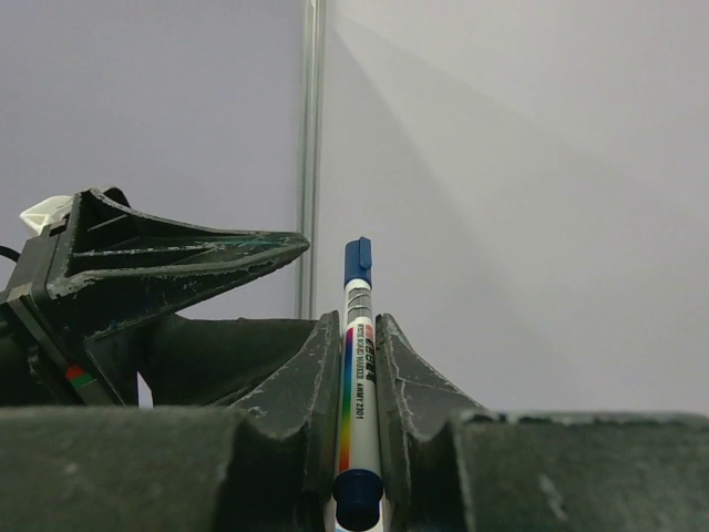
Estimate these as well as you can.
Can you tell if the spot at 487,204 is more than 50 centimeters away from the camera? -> yes
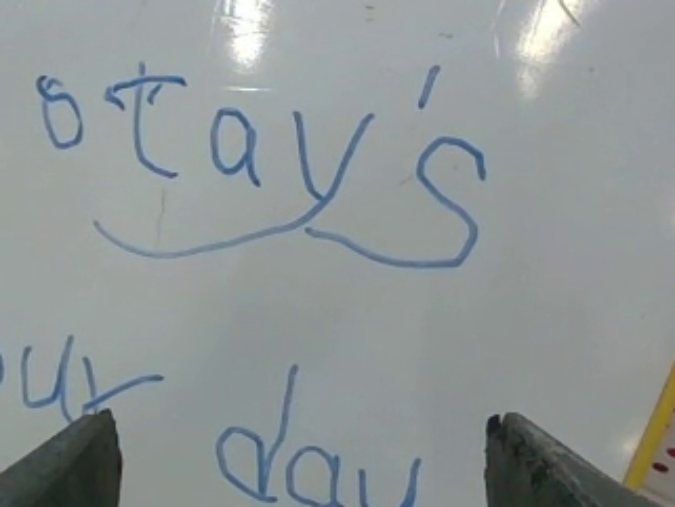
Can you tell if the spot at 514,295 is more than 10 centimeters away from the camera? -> yes
